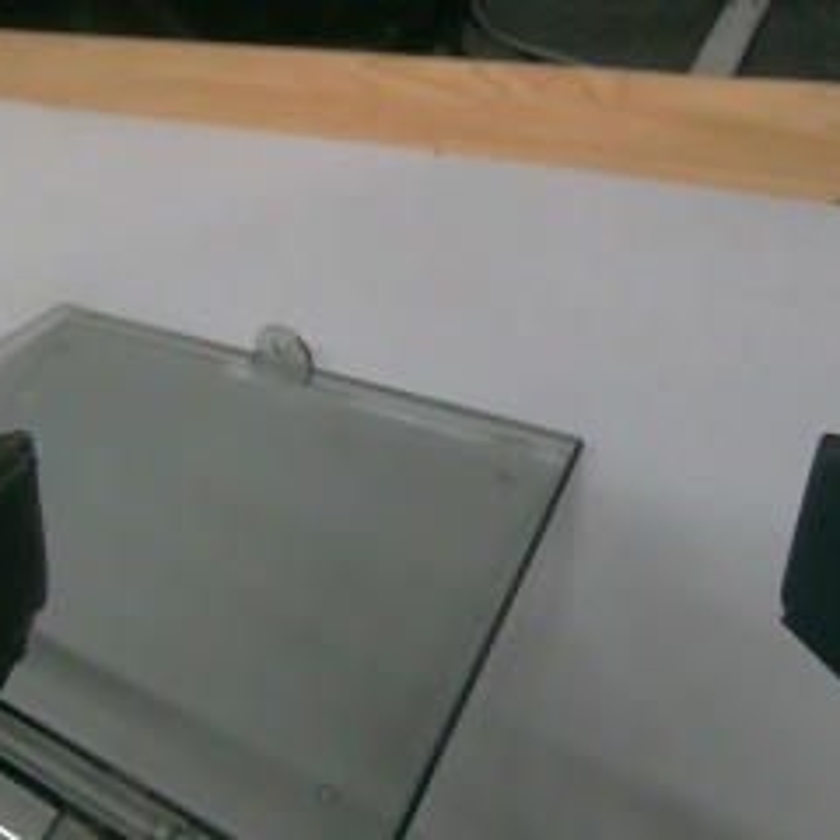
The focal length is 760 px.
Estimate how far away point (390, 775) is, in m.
0.157
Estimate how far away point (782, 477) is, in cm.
17.8
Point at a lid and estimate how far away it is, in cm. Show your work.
Location: (295, 512)
Edge pixels: (31, 772), (195, 340)
Apparent span = sqrt((195 - 31)^2 + (772 - 340)^2) = 462 px
Physical span ≈ 13.0 cm
Depth = focal length * physical span / apparent span = 760 * 13.0 / 462 = 21.4 cm
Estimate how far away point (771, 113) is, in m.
0.287
